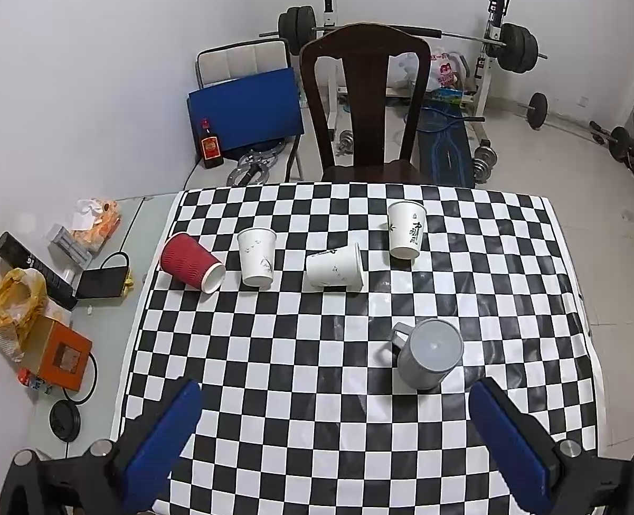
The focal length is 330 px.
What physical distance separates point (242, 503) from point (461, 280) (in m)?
0.495

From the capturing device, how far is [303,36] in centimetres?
139.3

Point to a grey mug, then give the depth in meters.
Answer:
(429,353), 0.358 meters

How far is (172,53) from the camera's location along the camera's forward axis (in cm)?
89.5

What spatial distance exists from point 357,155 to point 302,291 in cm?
71.1

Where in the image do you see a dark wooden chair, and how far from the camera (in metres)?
(367, 101), 0.935 metres

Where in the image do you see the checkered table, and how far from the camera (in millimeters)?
(305,428), 408 millimeters

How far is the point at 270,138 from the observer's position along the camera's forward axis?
3.897ft

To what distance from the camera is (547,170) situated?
65.96 inches

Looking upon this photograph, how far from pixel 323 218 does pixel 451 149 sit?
4.092 ft

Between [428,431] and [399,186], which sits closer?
[428,431]

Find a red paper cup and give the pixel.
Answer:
[191,262]

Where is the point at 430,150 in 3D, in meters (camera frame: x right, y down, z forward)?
(0.573, -0.560, 1.525)

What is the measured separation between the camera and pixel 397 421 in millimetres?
399

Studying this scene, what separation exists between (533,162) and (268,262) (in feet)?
6.639

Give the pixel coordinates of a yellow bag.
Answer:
(12, 307)

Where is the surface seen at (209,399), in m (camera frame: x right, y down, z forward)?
(-0.169, 0.213, 0.442)

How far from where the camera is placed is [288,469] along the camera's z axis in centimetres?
37.6

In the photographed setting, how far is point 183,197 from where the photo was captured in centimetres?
68.7

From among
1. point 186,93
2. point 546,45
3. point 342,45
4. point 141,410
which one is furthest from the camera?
point 546,45

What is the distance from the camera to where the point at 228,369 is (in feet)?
1.532

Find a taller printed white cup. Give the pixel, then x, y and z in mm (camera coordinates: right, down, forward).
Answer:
(406, 228), at (144, -47, 506)

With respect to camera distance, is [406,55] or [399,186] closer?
[399,186]
